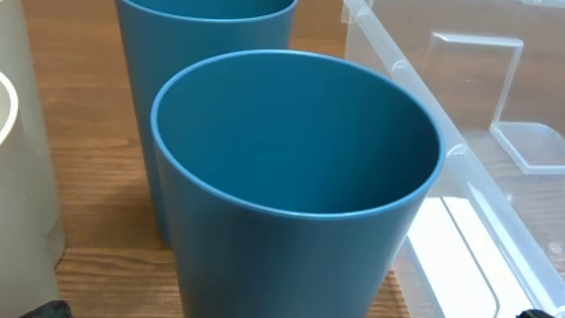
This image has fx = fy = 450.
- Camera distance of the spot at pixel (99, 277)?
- 27.8 centimeters
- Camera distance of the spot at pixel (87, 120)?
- 40.5 centimeters
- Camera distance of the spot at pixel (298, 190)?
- 21.1 centimeters
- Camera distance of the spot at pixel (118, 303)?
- 26.5 centimeters
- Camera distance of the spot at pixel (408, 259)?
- 28.7 centimeters
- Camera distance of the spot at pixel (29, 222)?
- 13.5 centimeters
